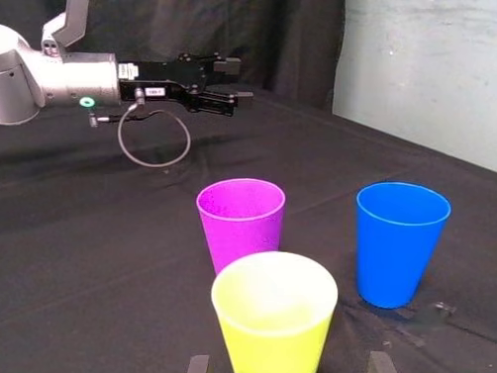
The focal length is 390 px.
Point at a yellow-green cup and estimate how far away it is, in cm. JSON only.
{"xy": [273, 299], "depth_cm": 22.5}
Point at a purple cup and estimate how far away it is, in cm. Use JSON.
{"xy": [240, 210], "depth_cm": 31.9}
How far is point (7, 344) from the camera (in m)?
0.278
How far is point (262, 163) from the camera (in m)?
0.539
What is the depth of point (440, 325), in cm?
28.7
